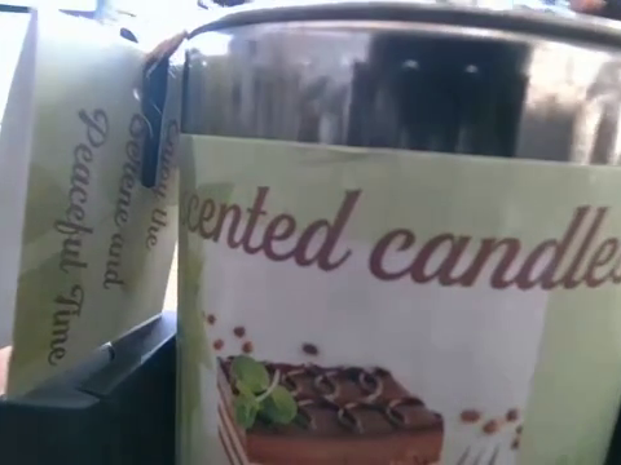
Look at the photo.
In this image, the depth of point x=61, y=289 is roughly 3.0in.
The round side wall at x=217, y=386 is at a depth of 2.4in.
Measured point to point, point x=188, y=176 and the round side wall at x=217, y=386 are 1.2in apart.
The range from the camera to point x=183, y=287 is 2.7in.
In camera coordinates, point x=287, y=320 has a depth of 2.1in.
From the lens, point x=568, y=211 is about 1.9in away.
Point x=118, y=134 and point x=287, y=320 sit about 1.9in from each other.
